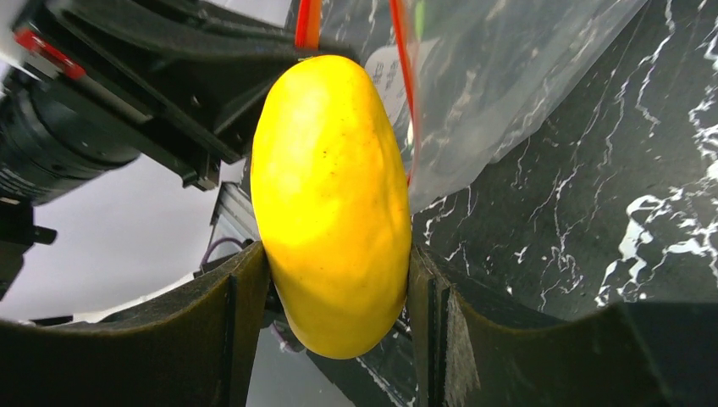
(1) What's the distance from my viewpoint to the spot at column 577, row 142, in metres? A rough figure will do.
Solution: 0.31 m
(2) What's the distance from my viewpoint to the yellow lemon-like food at column 333, row 195, in metres? A rough figure will do.
Solution: 0.11 m
(3) What's the distance from my viewpoint to the spot at column 51, row 138, in metres? A rough figure will do.
Solution: 0.17 m
(4) What's the distance from my viewpoint to the spot at column 179, row 332, in metres? A rough figure will do.
Solution: 0.07 m
